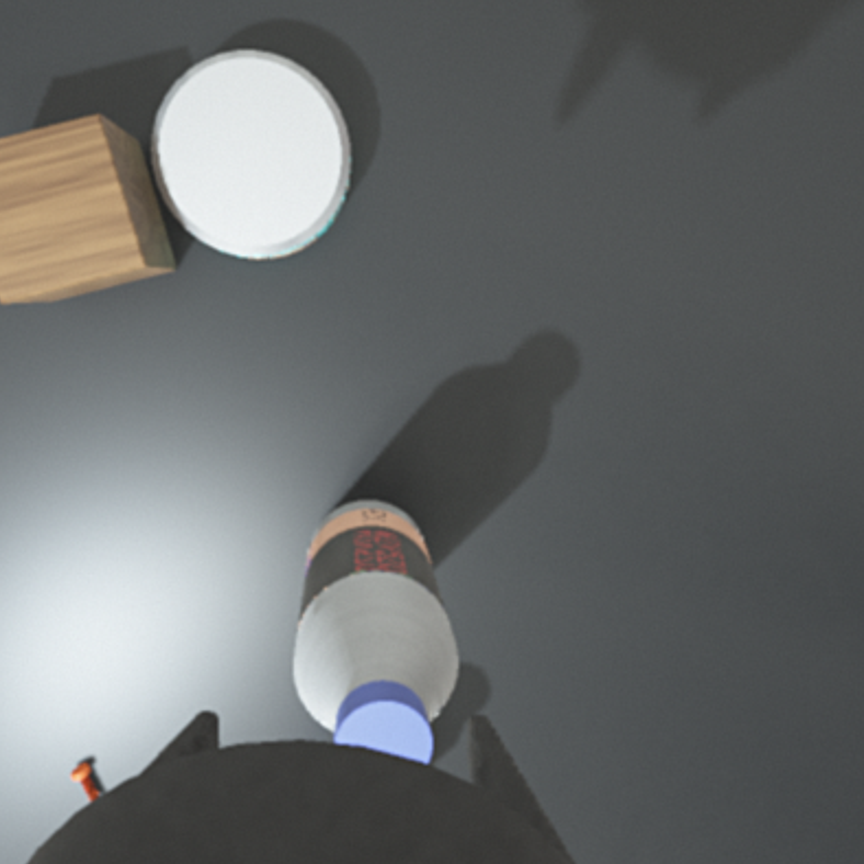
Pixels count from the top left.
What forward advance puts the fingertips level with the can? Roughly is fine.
203 mm

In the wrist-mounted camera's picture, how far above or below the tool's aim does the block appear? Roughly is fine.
120 mm up

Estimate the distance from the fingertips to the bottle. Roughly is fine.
115 mm

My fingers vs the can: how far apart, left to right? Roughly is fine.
53 mm to the left

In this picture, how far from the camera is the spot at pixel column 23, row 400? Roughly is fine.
377 mm

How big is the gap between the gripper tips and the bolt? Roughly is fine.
322 mm

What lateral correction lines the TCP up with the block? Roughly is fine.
122 mm to the left

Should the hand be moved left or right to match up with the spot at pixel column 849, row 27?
right

